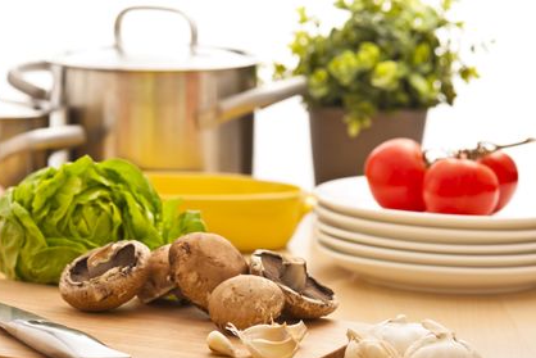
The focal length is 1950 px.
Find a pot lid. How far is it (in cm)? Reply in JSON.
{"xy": [155, 59], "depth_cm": 208.8}
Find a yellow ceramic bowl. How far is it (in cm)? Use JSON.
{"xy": [239, 205], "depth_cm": 181.4}
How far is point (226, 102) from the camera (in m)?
2.060
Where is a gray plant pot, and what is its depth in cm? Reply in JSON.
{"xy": [359, 146], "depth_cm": 211.9}
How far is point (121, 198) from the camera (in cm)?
166.2
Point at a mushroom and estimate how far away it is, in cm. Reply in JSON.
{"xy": [105, 276], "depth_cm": 150.8}
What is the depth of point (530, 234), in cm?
169.6
